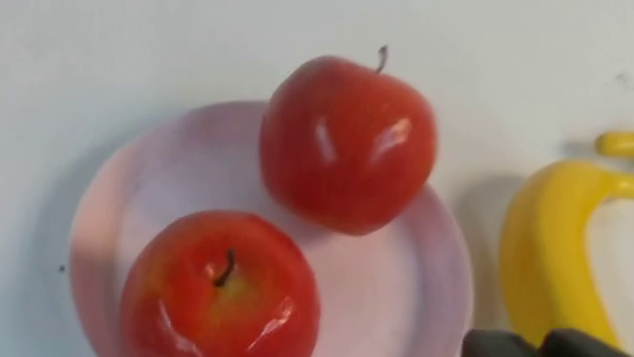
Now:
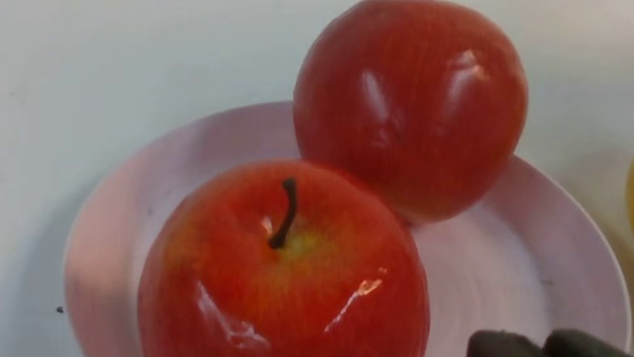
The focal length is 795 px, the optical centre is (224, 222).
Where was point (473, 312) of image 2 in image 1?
[364, 307]
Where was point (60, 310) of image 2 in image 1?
[62, 269]
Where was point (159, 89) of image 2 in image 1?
[153, 61]
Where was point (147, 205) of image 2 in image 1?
[133, 185]
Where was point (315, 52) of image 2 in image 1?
[275, 99]
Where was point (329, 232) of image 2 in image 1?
[255, 282]
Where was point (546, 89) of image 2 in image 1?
[474, 101]
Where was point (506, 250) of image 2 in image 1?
[403, 255]
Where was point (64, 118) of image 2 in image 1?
[71, 83]
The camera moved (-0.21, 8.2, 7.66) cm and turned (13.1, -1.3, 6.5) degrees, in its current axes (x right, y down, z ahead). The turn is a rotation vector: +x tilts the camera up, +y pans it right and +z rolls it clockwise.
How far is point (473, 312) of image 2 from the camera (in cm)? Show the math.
In image 1: (364, 307)
Lens distortion: small
With the camera's turn undone = (364, 307) rotated by (-13.1, 1.3, -6.5) degrees = (410, 480)
Shift in y = 480 - 312 = 168 px
Pixels from centre = 480 - 222 = 258 px
Depth = (focal length * move down - pixels from centre * move ahead) / shift = (795 * 8.2 - 258 * 7.66) / 168 = (6519 - 1976.28) / 168 = 4542.72 / 168 = 27.0 cm
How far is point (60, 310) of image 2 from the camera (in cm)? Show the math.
In image 1: (62, 269)
Lens distortion: small
With the camera's turn undone = (62, 269) rotated by (-13.1, 1.3, -6.5) degrees = (91, 474)
Shift in y = 474 - 310 = 164 px
Pixels from centre = 474 - 222 = 252 px
Depth = (focal length * move down - pixels from centre * move ahead) / shift = (795 * 8.2 - 252 * 7.66) / 164 = (6519 - 1930.32) / 164 = 4588.68 / 164 = 28.0 cm
